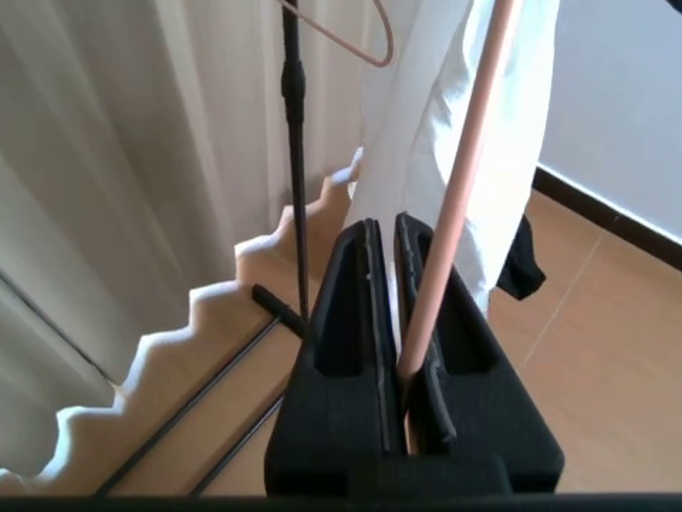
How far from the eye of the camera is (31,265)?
0.797 m

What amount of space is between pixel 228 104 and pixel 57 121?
36.8 cm

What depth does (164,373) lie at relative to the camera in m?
1.251

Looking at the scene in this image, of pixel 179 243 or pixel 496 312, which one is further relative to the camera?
pixel 496 312

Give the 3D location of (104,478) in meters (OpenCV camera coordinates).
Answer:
(-0.560, 0.526, 1.101)

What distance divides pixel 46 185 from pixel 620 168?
1530 millimetres

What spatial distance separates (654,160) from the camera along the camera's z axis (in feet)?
4.440

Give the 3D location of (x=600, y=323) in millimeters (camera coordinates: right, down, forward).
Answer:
(782, 204, 1386)

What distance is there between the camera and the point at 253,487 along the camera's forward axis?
109.2 cm

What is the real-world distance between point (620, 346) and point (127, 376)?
138.3 centimetres

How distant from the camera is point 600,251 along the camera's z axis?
5.067 ft

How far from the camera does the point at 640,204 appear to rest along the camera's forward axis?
1469mm

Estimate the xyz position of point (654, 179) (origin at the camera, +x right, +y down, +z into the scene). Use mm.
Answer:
(954, -232, 1392)

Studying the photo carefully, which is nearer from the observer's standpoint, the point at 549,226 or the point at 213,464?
the point at 213,464

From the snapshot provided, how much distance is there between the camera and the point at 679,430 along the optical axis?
1.207 metres

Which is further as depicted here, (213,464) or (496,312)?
(496,312)

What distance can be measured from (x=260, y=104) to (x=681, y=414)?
1365mm

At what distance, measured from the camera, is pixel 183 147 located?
0.951 meters

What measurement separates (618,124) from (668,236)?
411 mm

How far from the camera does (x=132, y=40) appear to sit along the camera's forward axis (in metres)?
0.732

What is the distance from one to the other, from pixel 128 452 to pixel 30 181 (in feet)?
2.352
